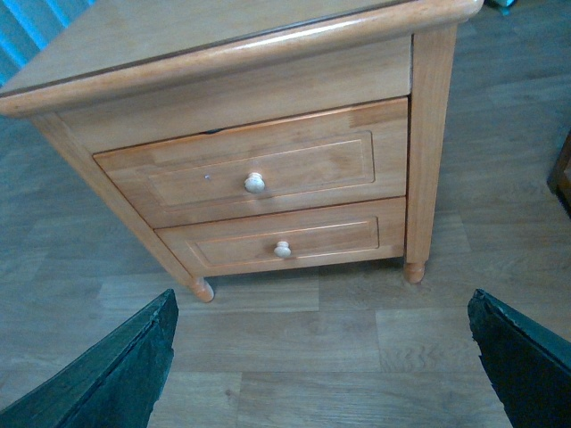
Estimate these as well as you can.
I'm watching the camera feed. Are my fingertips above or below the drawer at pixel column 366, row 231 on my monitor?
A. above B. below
B
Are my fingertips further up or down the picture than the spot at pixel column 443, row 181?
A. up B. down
B
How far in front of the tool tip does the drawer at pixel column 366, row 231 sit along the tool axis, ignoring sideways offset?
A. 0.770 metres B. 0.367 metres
B
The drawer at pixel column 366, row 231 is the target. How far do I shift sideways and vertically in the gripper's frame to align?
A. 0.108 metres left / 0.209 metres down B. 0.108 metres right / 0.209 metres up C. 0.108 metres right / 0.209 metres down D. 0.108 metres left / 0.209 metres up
C
